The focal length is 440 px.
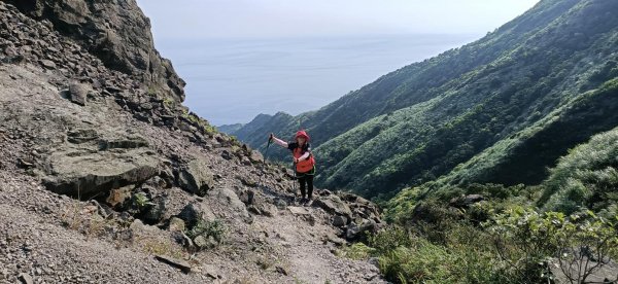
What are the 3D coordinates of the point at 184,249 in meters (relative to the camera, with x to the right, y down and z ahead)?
(-2.32, 2.01, 8.16)

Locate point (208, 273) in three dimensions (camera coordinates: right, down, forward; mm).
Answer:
(-1694, 2215, 7379)

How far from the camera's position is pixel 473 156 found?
2259 inches

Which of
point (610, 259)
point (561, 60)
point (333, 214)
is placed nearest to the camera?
point (610, 259)

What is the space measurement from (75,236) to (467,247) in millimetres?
7868

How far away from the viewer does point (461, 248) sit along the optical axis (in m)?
10.1

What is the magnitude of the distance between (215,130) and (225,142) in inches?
68.0

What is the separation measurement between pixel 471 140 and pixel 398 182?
12.8 metres

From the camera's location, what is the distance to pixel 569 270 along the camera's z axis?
6.05 m

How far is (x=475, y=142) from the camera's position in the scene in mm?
63500

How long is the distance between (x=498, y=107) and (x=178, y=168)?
6724 cm

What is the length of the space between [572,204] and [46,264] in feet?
45.1

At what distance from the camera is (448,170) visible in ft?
194

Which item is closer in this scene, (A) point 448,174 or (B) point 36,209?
(B) point 36,209

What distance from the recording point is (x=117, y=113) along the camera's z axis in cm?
1373

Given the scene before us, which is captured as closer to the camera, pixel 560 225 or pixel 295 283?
pixel 560 225

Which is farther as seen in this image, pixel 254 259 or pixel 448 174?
pixel 448 174

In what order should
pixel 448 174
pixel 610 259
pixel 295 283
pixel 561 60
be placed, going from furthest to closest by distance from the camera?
pixel 561 60
pixel 448 174
pixel 295 283
pixel 610 259

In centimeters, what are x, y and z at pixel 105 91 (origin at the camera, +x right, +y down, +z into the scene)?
(-680, -170, 1462)

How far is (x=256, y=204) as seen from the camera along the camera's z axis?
12.1 m

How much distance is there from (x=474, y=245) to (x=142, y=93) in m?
12.8

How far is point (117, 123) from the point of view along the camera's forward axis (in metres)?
12.8

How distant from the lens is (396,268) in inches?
368
